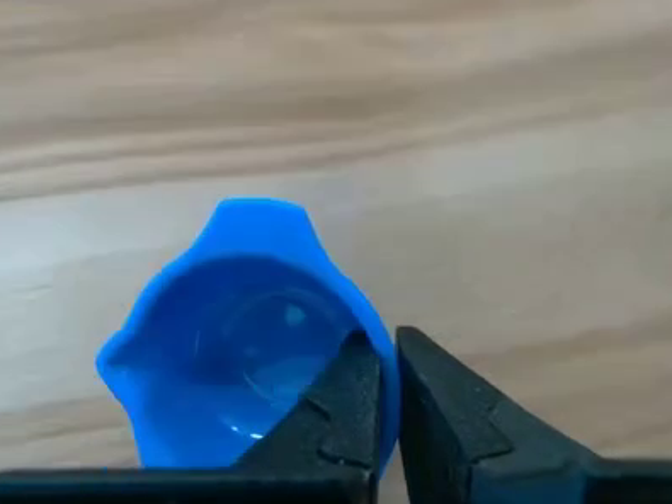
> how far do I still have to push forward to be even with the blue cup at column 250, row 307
1.2 cm
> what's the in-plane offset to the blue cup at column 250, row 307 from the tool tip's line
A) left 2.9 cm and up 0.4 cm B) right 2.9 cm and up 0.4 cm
A
